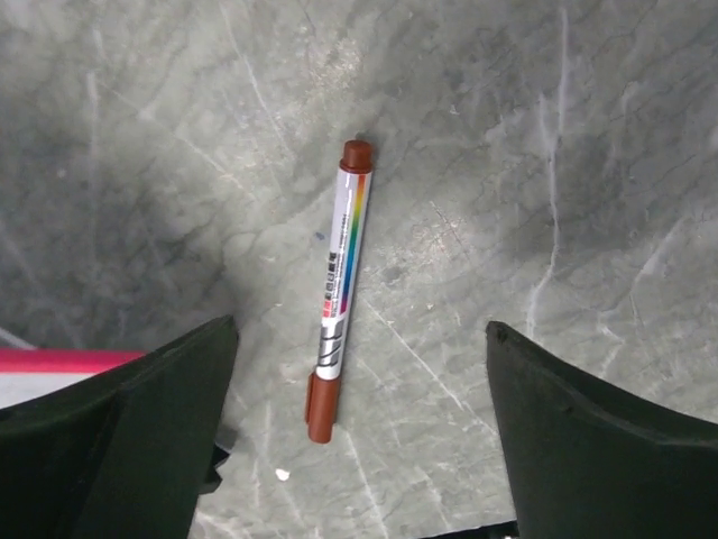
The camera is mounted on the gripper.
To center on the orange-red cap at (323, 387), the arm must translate left.
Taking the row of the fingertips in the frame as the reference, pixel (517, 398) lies below it.
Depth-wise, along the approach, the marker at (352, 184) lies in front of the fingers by 1.5 inches.
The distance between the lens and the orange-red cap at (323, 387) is 8.1 inches.
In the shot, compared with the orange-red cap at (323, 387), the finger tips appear higher.
